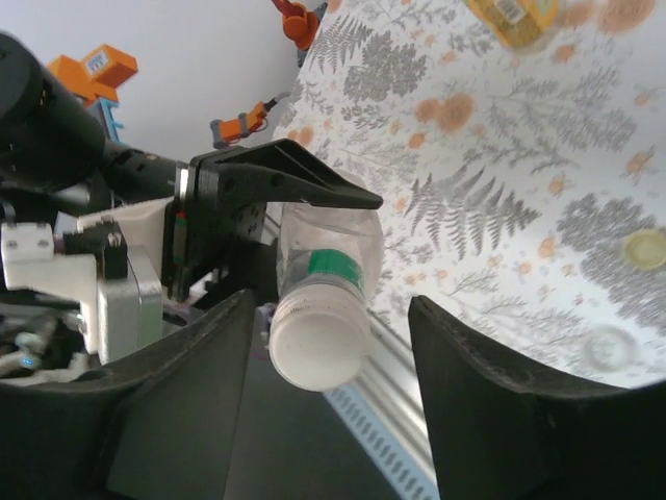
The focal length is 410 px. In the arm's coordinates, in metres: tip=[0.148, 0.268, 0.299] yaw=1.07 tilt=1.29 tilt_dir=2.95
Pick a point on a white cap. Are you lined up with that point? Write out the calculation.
White cap: at (317, 342)
Where the gripper would land if lowered vertically: (343, 303)
Error right in the picture ≈ -0.012 m
Error up in the picture ≈ -0.014 m
Picture right, in the arm's axes = (cos(yaw), sin(yaw)) = (cos(1.07), sin(1.07)) = (0.480, 0.877)
Picture up, in the arm's axes = (-sin(yaw), cos(yaw)) = (-0.877, 0.480)
Move = error right × picture right + error up × picture up = -0.012 × (0.480, 0.877) + (-0.014) × (-0.877, 0.480) = (0.007, -0.017) m
Goal = tip + move = (0.148, 0.268) + (0.007, -0.017) = (0.155, 0.251) m
Distance to move = √(0.007² + (-0.017)²) = 0.018 m
Lined up (within 0.02 m)? 0.018 < 0.02, so yes
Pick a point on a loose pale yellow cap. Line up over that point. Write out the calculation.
Loose pale yellow cap: at (645, 249)
Where the gripper would land if lowered vertically: (343, 303)
Error right in the picture ≈ 0.053 m
Error up in the picture ≈ 0.066 m
Picture right, in the arm's axes = (cos(yaw), sin(yaw)) = (cos(1.07), sin(1.07)) = (0.480, 0.877)
Picture up, in the arm's axes = (-sin(yaw), cos(yaw)) = (-0.877, 0.480)
Move = error right × picture right + error up × picture up = 0.053 × (0.480, 0.877) + 0.066 × (-0.877, 0.480) = (-0.032, 0.078) m
Goal = tip + move = (0.148, 0.268) + (-0.032, 0.078) = (0.116, 0.346) m
Distance to move = √((-0.032)² + 0.078²) = 0.084 m
Lined up before the move (within 0.02 m)? 0.084 ≥ 0.02, so no
